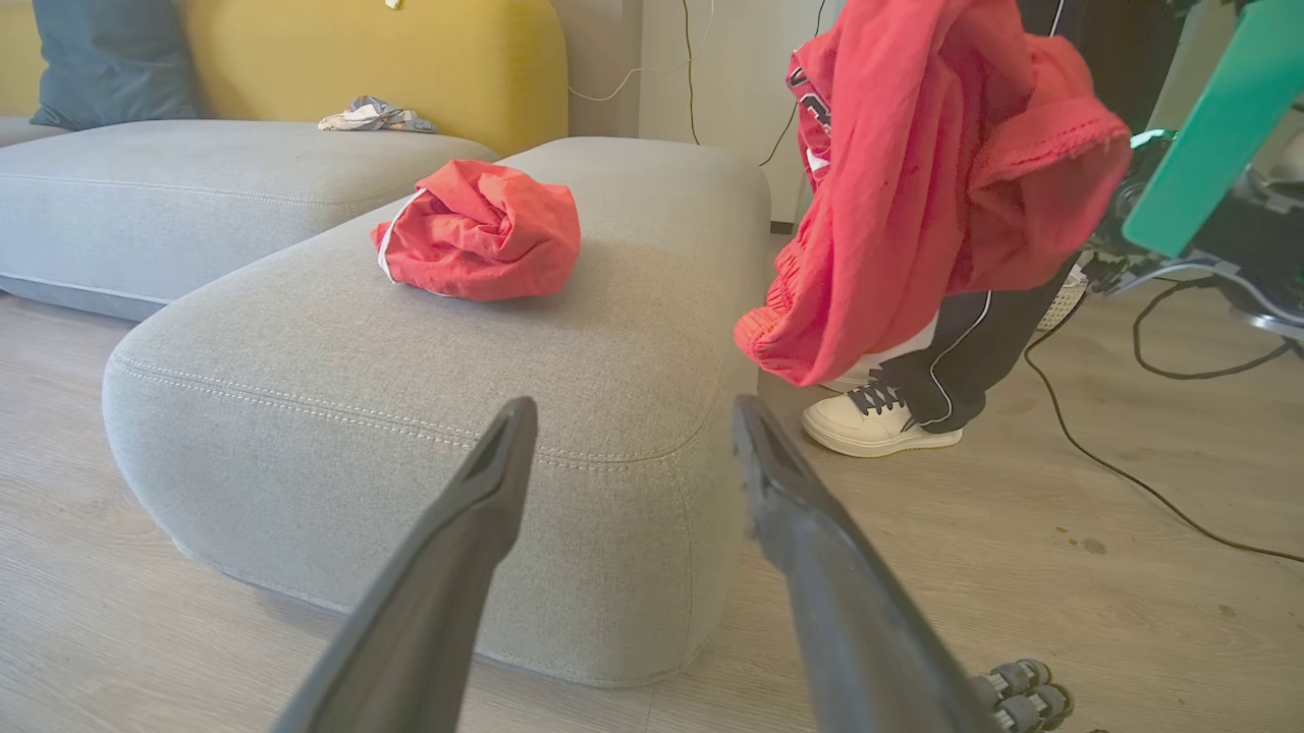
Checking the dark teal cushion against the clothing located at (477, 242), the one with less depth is the clothing.
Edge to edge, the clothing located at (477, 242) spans six inches.
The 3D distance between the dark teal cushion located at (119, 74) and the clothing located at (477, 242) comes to sixty-one inches.
